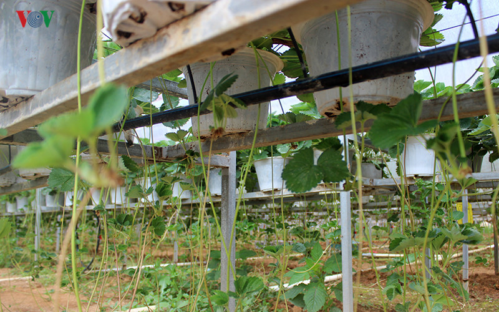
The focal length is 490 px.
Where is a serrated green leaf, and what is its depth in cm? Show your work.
Pixel: (400, 123)
Edge pixels: (371, 140), (421, 108)
Size in pixels = √((421 - 371)² + (140 - 108)²) = 59 px
Real size ≈ 8.4 cm
Depth = focal length × real size / size in pixels = 490 × 8.4 / 59 = 69.8 cm
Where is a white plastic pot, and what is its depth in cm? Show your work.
Pixel: (240, 85)
Edge pixels: (193, 125), (274, 54)
Size in pixels = √((274 - 193)² + (125 - 54)²) = 108 px
Real size ≈ 26.0 cm
Depth = focal length × real size / size in pixels = 490 × 26.0 / 108 = 118.0 cm
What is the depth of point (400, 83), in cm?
96.8
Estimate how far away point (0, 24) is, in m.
0.965
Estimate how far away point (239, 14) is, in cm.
61.3
